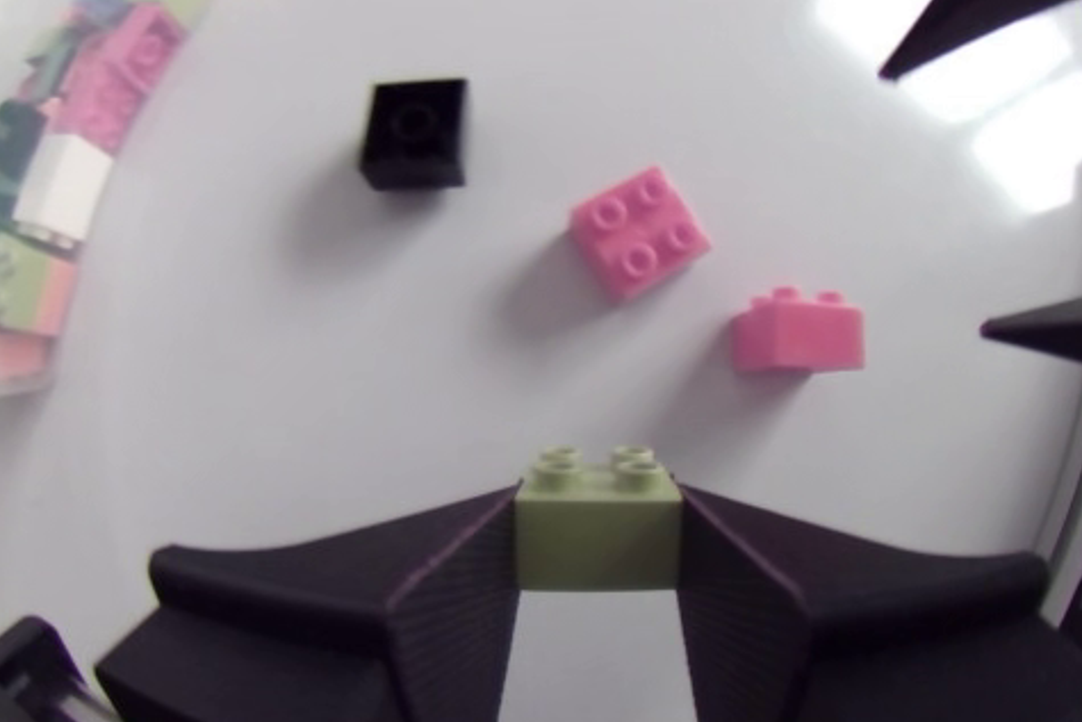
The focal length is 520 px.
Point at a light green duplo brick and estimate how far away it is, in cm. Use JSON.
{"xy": [600, 495], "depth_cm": 9.2}
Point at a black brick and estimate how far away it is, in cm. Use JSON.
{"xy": [417, 130], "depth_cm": 14.0}
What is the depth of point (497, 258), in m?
0.159
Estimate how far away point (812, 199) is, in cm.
17.6
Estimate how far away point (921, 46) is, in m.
0.094
